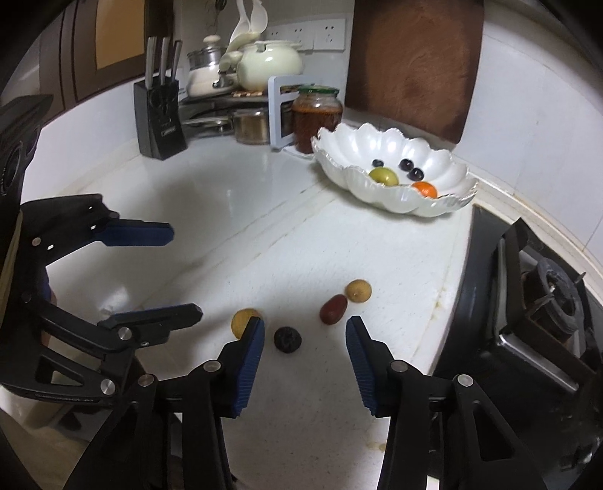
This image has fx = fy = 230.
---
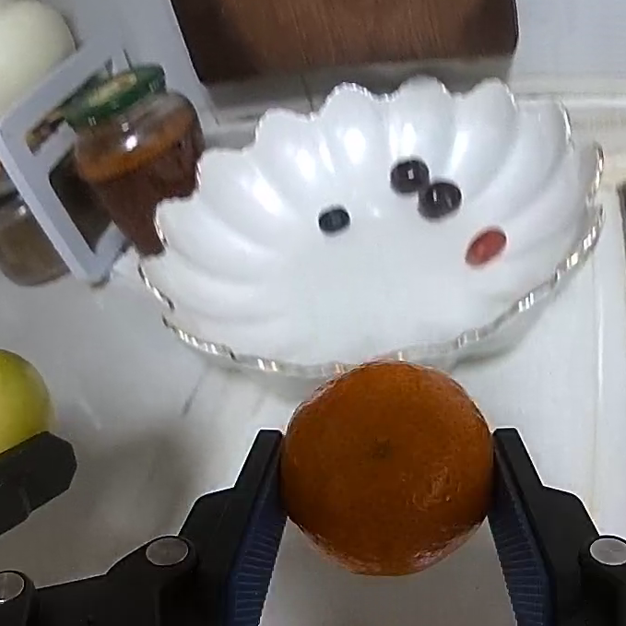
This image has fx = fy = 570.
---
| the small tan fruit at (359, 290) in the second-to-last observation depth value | 20.1 cm |
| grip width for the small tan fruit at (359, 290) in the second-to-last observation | 2.4 cm |
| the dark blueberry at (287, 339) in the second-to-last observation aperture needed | 2.2 cm |
